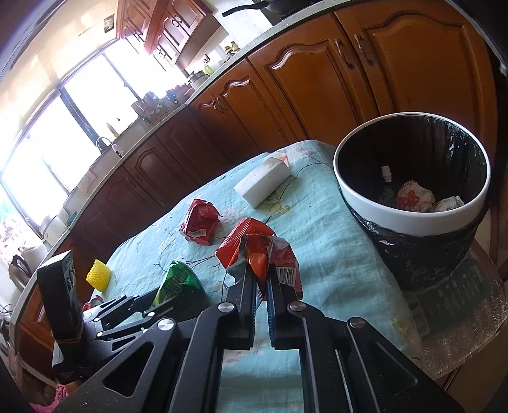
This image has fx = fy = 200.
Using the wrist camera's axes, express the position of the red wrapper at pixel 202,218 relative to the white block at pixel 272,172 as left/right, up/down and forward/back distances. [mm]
107 millimeters left, 65 millimeters down and 26 millimeters forward

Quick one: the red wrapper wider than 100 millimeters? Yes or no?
no

